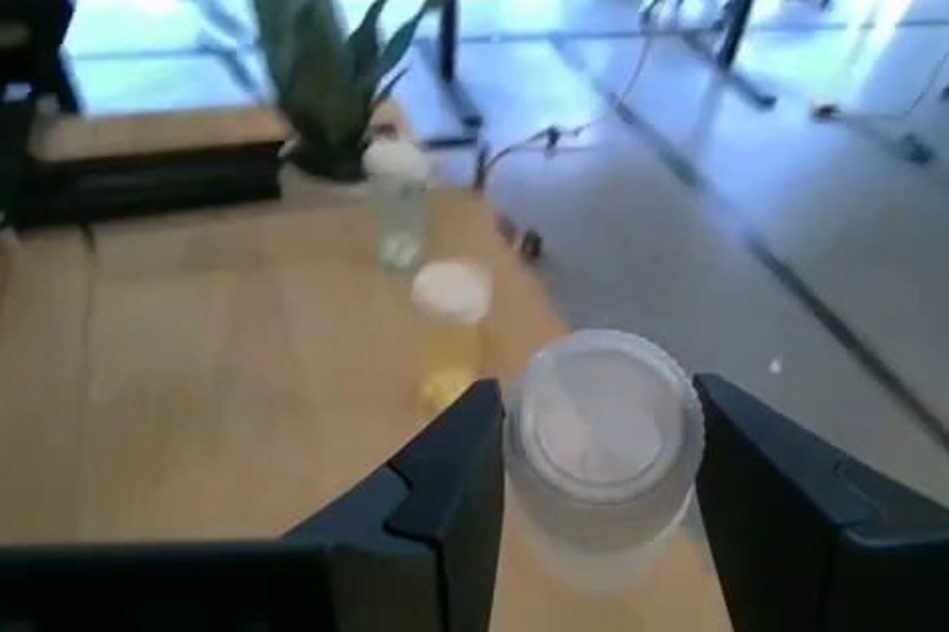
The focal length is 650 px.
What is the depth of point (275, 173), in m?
0.593
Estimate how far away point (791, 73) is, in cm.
312.6
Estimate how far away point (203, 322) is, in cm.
27.9
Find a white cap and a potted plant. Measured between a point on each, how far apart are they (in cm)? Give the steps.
White cap: at (452, 291), depth ≈ 22.8 cm
Potted plant: at (332, 65), depth ≈ 45.9 cm
Gap in the image plane ≈ 19.9 cm
Depth gap = 45.9 - 22.8 = 23.1 cm
Straight-line distance = √(gap in the image plane² + depth gap²) = √(19.9² + 23.1²) = 30.5 cm
